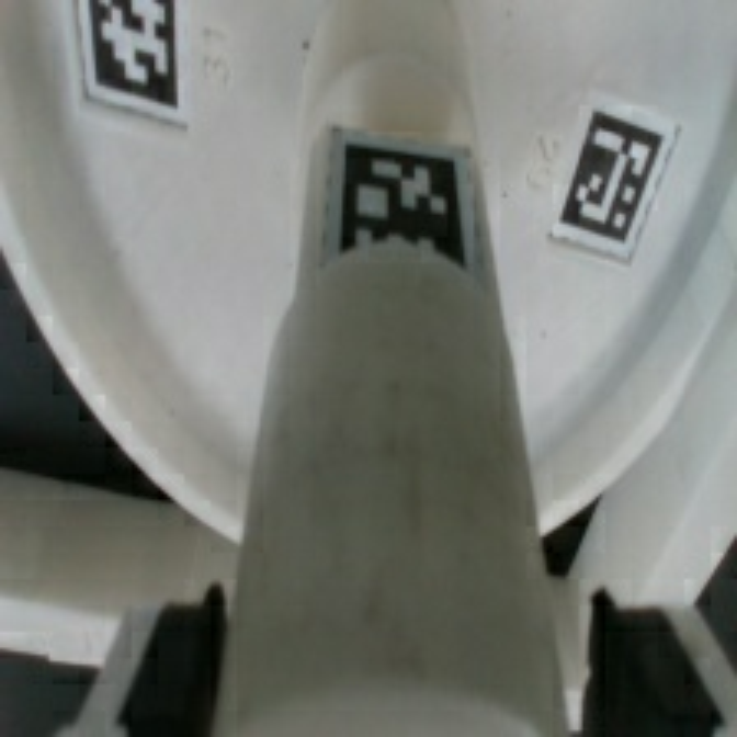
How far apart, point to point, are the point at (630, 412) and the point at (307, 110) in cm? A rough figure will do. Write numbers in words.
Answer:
Eleven centimetres.
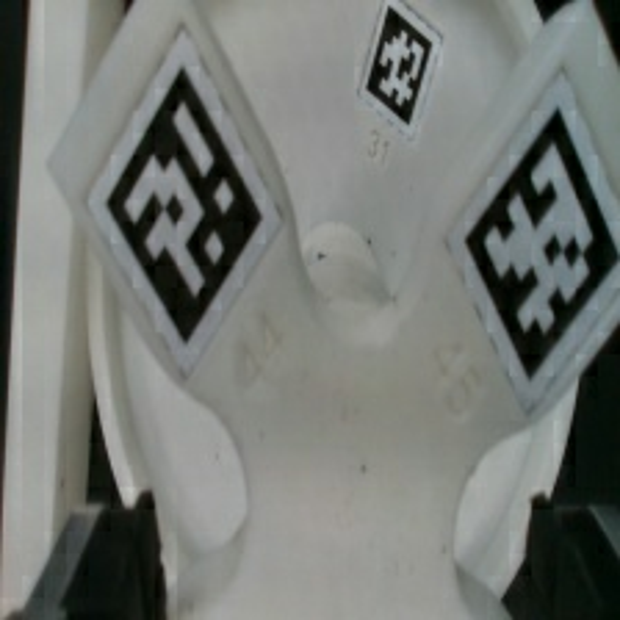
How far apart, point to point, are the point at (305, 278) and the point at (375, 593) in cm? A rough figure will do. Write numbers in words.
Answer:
Four centimetres.
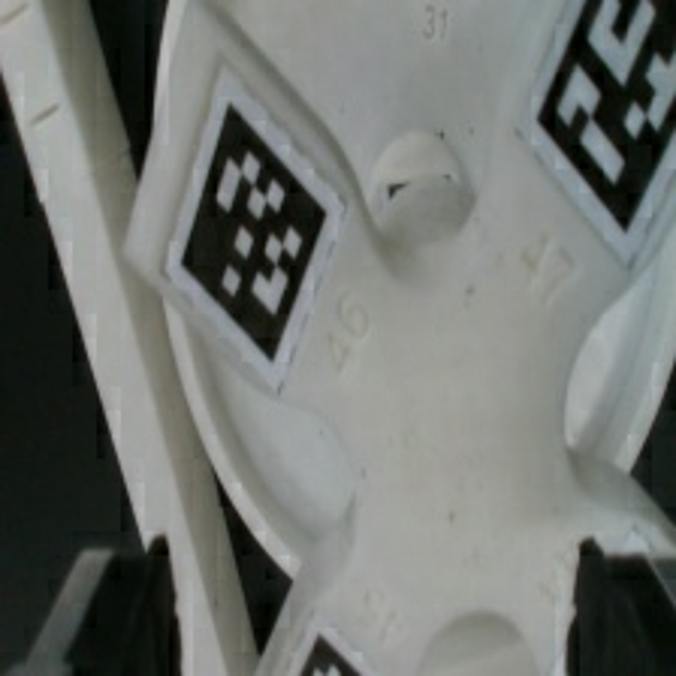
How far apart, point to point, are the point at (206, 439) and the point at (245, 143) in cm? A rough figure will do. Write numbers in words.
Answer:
Fourteen centimetres.
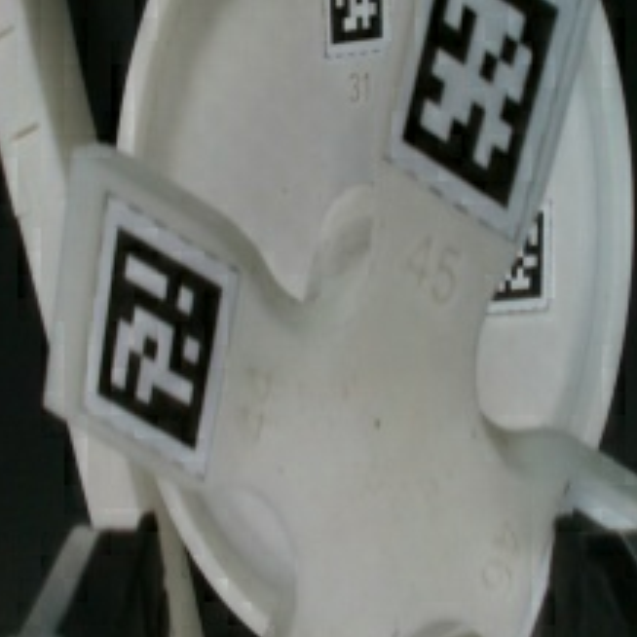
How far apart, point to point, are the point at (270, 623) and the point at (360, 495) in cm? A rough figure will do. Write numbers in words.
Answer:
Three centimetres.
